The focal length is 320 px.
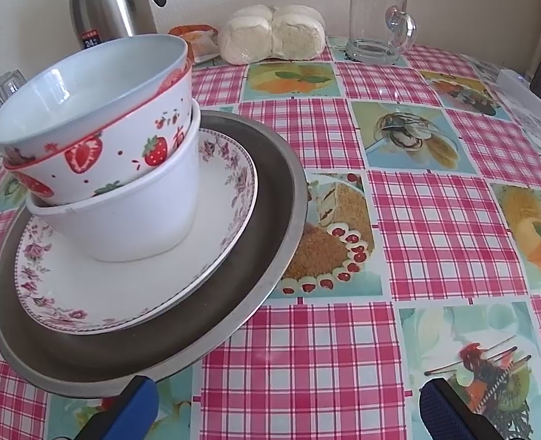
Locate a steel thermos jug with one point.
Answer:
(108, 0)

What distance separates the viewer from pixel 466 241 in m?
0.218

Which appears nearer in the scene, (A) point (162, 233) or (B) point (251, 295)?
(B) point (251, 295)

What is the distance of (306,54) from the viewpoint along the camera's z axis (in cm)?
41.8

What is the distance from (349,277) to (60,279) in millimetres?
201

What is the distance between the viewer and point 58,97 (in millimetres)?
158

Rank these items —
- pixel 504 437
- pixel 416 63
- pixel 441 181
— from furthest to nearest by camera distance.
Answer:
pixel 416 63, pixel 441 181, pixel 504 437

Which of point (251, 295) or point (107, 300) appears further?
point (107, 300)

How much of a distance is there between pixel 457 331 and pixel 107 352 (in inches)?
8.72

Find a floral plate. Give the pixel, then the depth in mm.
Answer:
(76,283), 179 mm

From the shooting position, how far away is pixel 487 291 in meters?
0.190

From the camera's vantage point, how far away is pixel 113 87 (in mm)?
171

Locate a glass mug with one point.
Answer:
(376, 25)

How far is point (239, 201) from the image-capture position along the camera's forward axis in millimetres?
199

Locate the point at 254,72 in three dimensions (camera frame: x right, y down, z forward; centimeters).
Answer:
(-2.4, -20.6, 40.4)

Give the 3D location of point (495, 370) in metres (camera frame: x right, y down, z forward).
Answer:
(0.151, 0.092, 0.153)

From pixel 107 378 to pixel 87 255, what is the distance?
10.4cm

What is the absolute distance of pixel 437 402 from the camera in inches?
3.07

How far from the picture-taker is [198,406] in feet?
0.528

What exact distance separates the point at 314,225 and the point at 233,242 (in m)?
0.096

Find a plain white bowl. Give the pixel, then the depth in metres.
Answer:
(136, 217), 0.152 metres

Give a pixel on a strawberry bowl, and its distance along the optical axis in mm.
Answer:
[101,149], 117 mm
